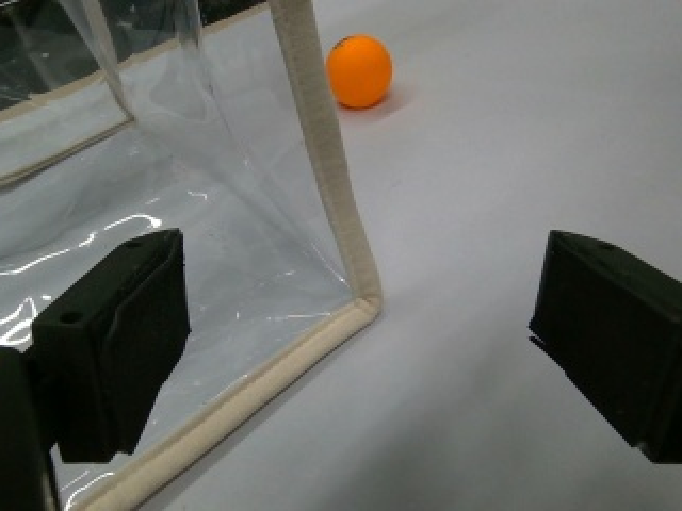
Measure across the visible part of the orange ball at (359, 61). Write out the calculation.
Actual span ≈ 4.0 cm
Edge pixels: (359, 35), (359, 107)
Apparent span = 107 - 35 = 72 px
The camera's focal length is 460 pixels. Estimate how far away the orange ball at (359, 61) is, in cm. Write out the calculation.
Distance from the camera = focal length * actual span / apparent span = 460 * 4.0 / 72 = 25.6 cm
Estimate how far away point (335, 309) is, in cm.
17.4
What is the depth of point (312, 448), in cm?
13.9
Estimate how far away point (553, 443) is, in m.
0.129
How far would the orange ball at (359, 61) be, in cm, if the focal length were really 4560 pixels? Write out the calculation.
Distance from the camera = focal length * actual span / apparent span = 4560 * 4.0 / 72 = 253.3 cm
